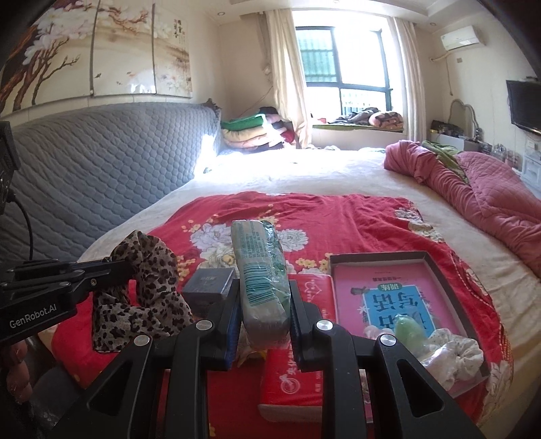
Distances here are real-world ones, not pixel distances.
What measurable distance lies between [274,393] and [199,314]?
8.05 inches

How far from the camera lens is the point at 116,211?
71.3cm

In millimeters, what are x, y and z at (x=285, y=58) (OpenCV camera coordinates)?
(246, -2233, 2013)

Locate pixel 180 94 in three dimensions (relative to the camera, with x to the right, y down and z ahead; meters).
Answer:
(-0.769, -1.223, 1.459)

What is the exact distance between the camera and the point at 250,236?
128 millimetres

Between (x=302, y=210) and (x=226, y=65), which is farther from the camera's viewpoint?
(x=226, y=65)

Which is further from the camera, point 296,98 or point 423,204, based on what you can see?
point 296,98

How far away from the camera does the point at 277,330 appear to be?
91mm

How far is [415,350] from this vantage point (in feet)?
0.597

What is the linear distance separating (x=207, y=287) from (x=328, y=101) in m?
3.679

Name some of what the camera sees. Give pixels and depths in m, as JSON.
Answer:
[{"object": "upright tissue pack", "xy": [260, 270], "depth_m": 0.107}]

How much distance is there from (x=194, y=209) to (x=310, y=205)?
16.08 inches

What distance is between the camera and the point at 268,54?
2.135m

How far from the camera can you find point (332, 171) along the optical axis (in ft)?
3.491

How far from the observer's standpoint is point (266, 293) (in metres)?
0.096

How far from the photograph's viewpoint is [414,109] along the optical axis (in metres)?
1.959

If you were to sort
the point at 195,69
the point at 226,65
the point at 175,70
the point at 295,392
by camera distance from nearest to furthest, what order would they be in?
the point at 295,392, the point at 175,70, the point at 195,69, the point at 226,65

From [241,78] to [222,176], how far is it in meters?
2.176
